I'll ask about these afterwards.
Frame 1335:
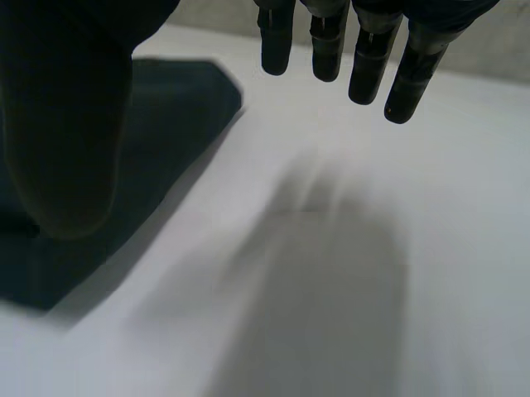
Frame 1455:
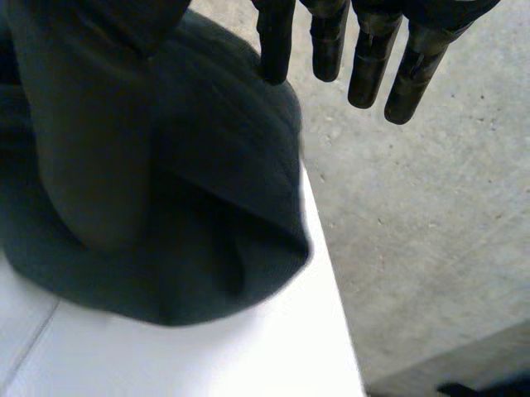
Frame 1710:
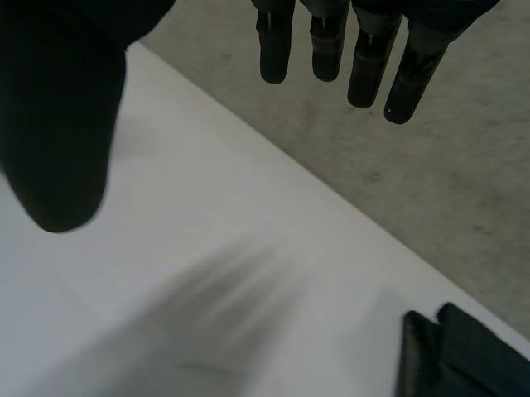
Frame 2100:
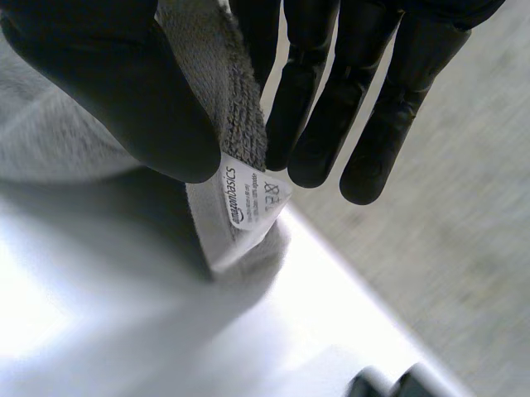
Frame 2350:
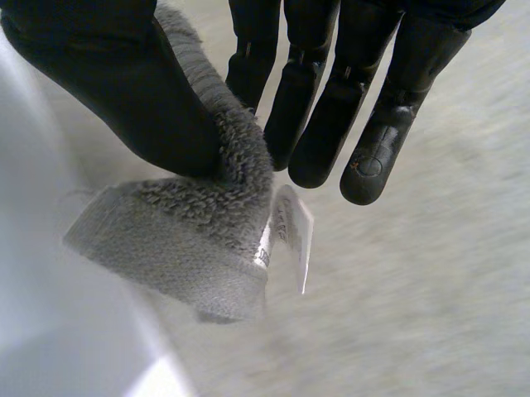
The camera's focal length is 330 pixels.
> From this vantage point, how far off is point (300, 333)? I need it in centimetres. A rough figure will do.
I'd estimate 50 cm.
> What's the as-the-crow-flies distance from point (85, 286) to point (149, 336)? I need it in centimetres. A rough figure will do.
I'd say 13 cm.
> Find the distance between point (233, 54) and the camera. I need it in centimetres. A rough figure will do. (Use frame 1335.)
It's roughly 55 cm from the lens.
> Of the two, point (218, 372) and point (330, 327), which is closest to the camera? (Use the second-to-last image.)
Point (218, 372) is in front.
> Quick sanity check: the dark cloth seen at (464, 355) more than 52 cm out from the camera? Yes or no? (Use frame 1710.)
No.
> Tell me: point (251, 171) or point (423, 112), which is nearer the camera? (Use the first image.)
Point (251, 171), I think.
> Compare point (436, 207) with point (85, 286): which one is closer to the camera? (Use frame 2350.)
Pretty sure it's point (85, 286).
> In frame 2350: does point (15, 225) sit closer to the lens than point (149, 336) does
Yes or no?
Yes.
